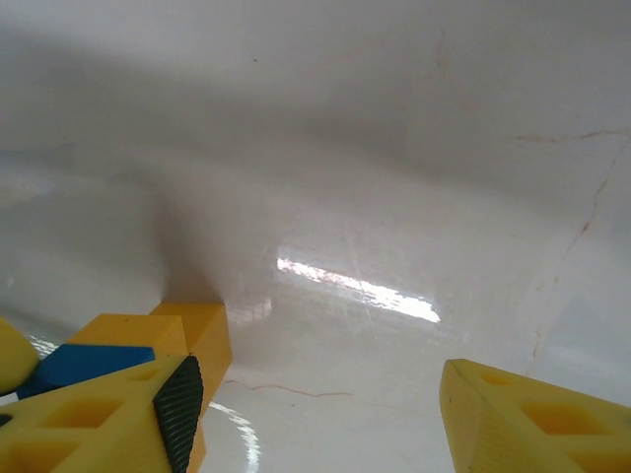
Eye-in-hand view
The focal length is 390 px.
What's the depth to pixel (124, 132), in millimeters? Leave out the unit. 157
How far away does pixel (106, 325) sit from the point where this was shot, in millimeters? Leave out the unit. 133
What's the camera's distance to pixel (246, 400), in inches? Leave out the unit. 7.7
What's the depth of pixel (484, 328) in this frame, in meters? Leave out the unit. 0.165
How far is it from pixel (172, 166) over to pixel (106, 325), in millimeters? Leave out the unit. 67
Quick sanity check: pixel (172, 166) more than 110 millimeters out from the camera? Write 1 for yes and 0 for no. 1
